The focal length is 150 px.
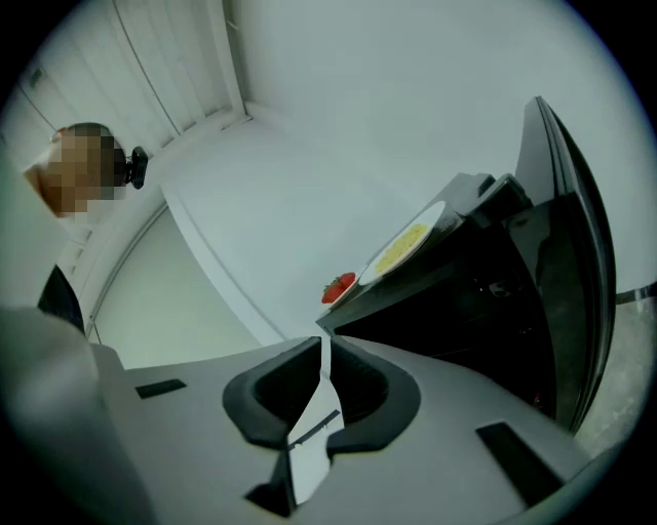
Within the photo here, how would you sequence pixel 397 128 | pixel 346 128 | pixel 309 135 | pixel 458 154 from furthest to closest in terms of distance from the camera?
pixel 309 135 > pixel 346 128 > pixel 397 128 > pixel 458 154

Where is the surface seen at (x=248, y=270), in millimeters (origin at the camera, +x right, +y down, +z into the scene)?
(-417, 50, 758)

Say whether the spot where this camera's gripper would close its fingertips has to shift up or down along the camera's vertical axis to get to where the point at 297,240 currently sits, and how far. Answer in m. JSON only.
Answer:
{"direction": "up", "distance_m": 0.159}

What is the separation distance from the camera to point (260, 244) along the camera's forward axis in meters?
0.795

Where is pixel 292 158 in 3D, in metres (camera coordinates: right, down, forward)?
(-0.259, -0.719, 0.963)

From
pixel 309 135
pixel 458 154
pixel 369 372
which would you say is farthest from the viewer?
pixel 309 135

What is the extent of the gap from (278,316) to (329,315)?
0.511 metres

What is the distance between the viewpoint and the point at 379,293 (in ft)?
0.634

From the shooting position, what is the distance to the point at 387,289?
18.2 centimetres

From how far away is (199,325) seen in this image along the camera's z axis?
736mm

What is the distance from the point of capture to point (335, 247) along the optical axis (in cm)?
79.6

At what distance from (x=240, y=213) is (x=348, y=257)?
0.689m

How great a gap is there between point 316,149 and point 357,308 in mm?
1139

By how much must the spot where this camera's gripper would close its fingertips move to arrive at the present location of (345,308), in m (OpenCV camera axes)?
(0.034, 0.025, 0.141)

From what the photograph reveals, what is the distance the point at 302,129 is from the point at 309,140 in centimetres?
10.3

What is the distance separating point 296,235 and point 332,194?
0.330 m

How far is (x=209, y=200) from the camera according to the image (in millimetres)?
874

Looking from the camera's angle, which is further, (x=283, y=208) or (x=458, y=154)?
(x=283, y=208)

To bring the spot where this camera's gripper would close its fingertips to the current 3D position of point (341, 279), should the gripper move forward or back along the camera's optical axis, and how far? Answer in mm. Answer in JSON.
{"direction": "forward", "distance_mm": 203}

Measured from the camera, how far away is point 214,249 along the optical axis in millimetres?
783

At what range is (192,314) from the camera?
2.459 feet

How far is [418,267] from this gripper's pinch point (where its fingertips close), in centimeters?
11.4

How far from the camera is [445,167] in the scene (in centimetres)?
51.4

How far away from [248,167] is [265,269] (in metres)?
0.777

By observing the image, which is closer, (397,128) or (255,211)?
(397,128)

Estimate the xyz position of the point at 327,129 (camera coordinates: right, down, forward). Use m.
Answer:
(-0.006, -0.805, 0.789)

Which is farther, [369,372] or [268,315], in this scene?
[268,315]
